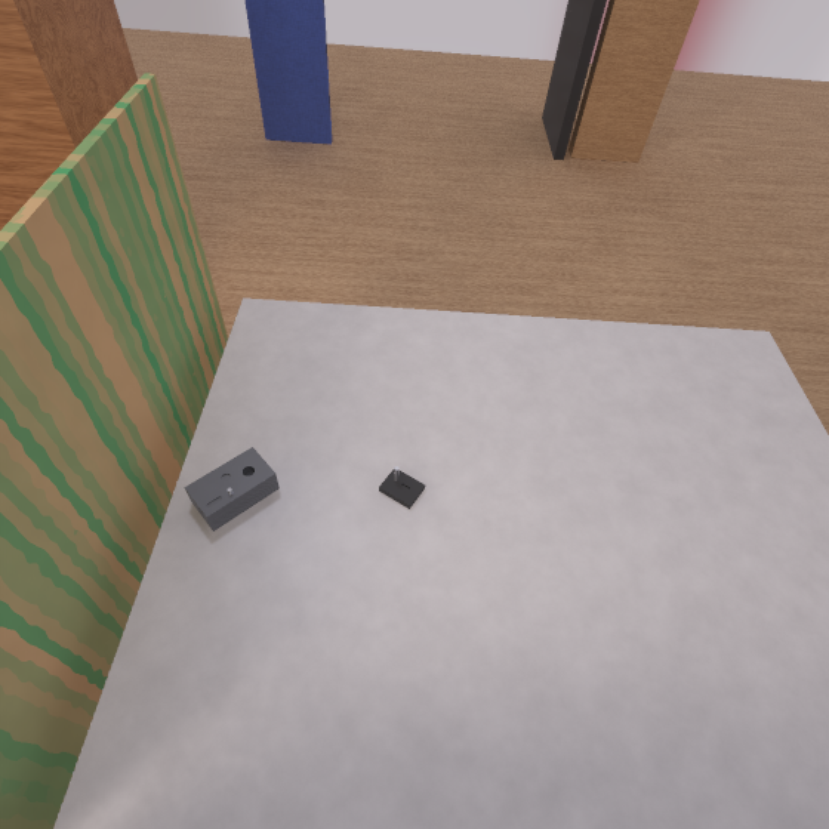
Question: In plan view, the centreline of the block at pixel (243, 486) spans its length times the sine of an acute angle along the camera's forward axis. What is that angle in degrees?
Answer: Around 42 deg

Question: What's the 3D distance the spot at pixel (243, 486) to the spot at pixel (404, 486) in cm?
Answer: Around 30cm

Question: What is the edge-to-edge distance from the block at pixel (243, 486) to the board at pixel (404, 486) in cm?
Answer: Around 19cm

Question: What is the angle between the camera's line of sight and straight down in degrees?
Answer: Around 39 deg

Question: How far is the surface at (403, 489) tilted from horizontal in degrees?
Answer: Around 0 deg

